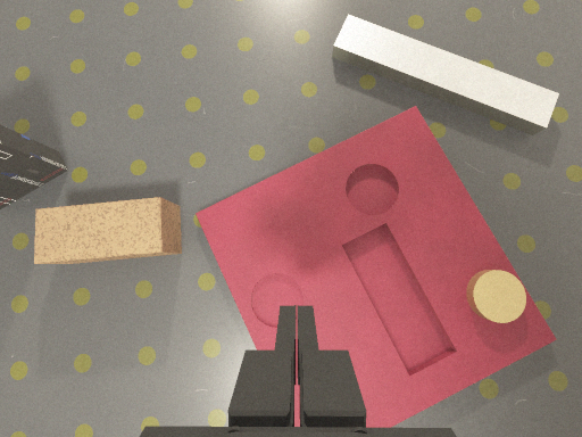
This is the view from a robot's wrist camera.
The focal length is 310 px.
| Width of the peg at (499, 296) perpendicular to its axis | 4 centimetres |
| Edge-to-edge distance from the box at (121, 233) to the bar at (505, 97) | 20 centimetres |
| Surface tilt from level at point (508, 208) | 0° |
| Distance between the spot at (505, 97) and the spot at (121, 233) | 33 centimetres |
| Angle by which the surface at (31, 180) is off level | 90° |
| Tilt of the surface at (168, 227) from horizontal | 90° |
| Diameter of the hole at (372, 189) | 4 centimetres |
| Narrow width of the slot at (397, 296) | 4 centimetres |
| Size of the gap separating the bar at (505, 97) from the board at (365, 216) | 2 centimetres |
